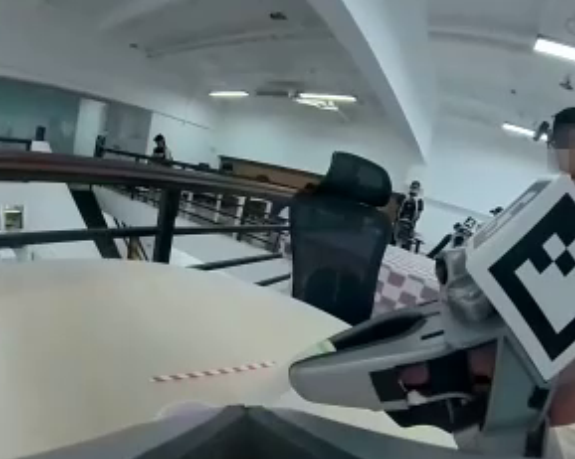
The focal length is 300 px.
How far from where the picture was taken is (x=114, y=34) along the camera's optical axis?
17.082 feet

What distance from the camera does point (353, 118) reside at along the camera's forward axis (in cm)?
649.4

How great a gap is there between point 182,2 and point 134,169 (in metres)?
4.756

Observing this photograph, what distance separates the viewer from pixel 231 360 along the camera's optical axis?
1.477 feet

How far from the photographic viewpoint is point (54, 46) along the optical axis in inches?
171.52

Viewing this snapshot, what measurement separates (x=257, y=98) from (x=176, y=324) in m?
7.375

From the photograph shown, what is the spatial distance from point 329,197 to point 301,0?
389.3 centimetres

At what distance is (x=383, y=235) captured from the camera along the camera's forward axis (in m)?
1.341

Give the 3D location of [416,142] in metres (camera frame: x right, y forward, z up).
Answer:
(2.084, 4.712, 1.417)

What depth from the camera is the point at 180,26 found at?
4.814m

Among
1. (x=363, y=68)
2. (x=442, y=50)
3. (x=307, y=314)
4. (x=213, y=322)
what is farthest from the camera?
(x=442, y=50)

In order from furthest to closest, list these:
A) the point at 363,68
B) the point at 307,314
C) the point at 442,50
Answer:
the point at 442,50 → the point at 363,68 → the point at 307,314

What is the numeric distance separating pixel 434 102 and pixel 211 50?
14.374 feet

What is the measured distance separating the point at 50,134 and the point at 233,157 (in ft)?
13.967

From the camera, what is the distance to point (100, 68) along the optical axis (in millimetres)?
5335

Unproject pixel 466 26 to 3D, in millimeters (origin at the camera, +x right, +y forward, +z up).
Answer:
(2436, 3452, 2717)

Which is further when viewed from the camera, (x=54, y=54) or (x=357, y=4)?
(x=54, y=54)

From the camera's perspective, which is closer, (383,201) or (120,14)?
(383,201)

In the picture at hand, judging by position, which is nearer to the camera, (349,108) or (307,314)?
(307,314)

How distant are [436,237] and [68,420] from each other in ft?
22.759

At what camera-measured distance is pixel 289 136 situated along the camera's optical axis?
6.899m

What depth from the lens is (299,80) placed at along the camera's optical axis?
6.138 meters

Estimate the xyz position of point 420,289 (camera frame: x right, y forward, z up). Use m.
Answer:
(0.681, 1.471, -0.291)
